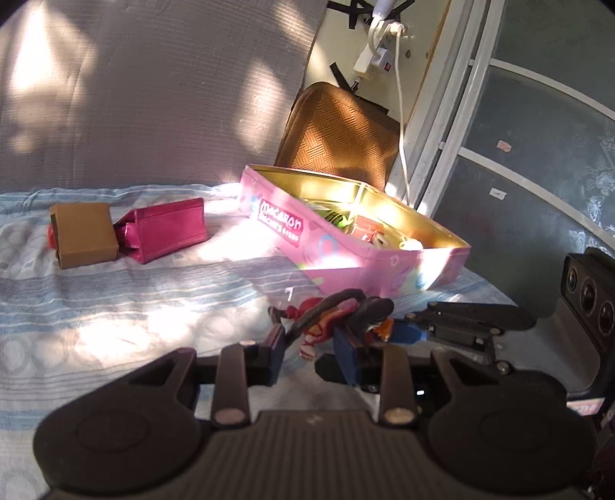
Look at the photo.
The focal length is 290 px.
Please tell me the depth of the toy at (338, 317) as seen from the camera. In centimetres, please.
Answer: Approximately 15.9 centimetres
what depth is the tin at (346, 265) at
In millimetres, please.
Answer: Approximately 285 millimetres
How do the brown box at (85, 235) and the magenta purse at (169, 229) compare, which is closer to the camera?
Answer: The brown box
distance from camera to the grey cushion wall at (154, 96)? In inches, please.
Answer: Approximately 12.0 inches
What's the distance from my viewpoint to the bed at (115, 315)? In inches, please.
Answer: Approximately 7.0 inches
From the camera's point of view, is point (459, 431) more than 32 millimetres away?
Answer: Yes
